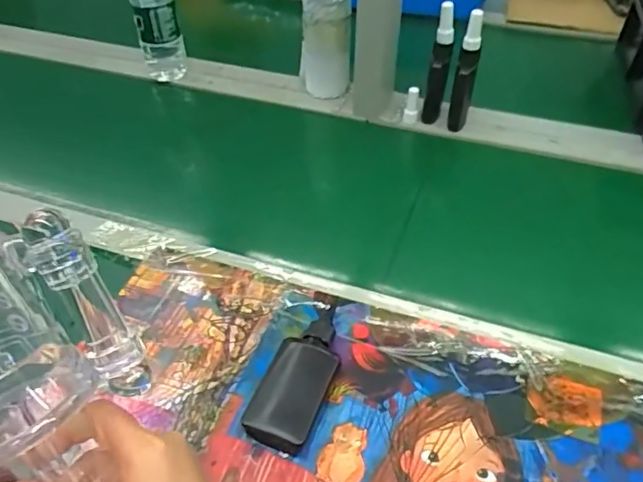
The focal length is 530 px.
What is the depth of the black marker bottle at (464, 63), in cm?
68.4
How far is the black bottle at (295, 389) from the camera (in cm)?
45.1
